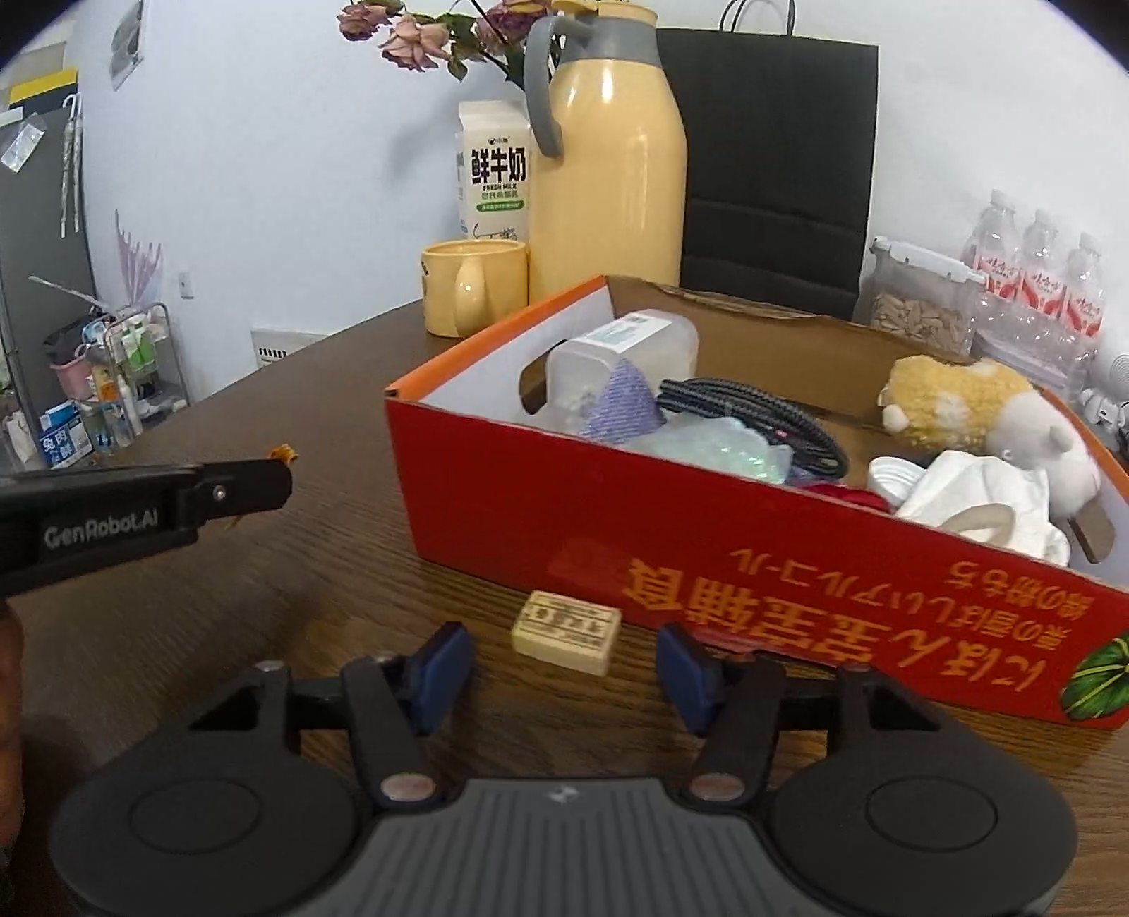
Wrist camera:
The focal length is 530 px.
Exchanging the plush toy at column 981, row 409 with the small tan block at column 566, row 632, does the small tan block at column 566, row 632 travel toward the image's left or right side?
right
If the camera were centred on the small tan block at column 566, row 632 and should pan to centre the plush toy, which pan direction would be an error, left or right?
left
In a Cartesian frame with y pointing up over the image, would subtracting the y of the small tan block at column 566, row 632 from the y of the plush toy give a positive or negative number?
positive
